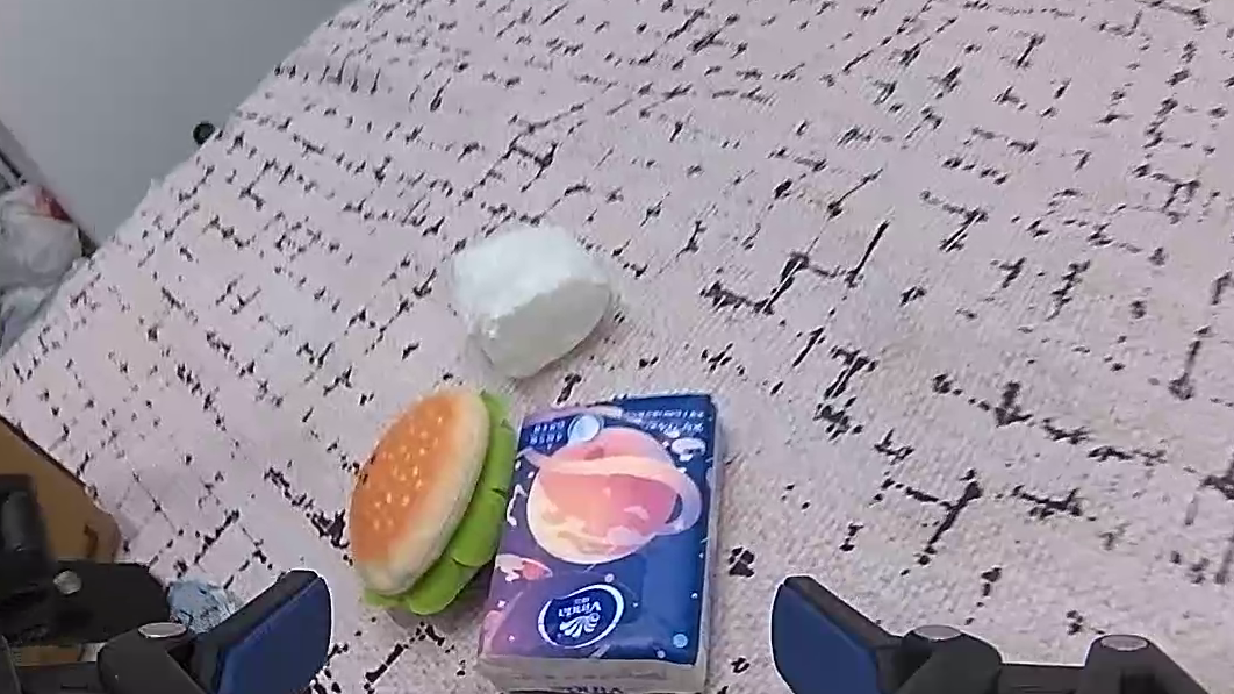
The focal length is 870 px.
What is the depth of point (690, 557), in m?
0.19
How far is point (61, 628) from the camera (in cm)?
14.4
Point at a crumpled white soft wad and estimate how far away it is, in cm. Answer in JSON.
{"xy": [530, 298], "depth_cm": 24.8}
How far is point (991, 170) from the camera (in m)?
0.24
